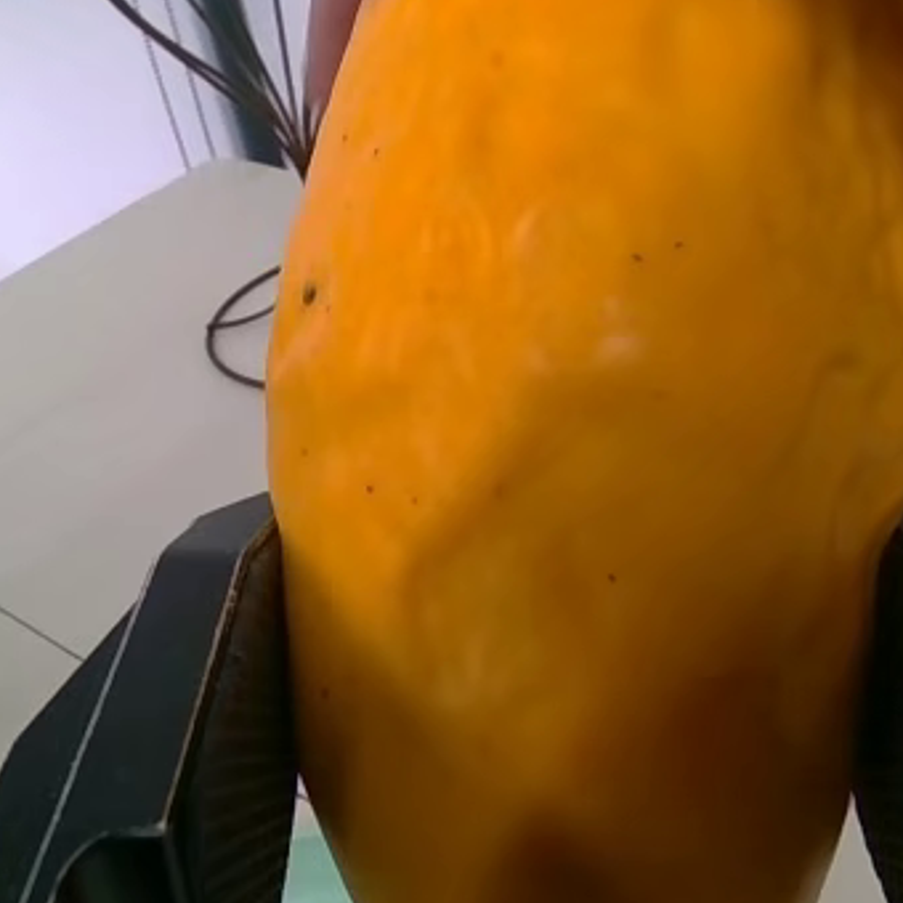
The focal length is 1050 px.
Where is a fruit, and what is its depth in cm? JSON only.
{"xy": [601, 492], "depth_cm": 6.4}
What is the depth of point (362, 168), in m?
0.07
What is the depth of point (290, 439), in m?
0.08
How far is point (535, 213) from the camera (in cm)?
6.5
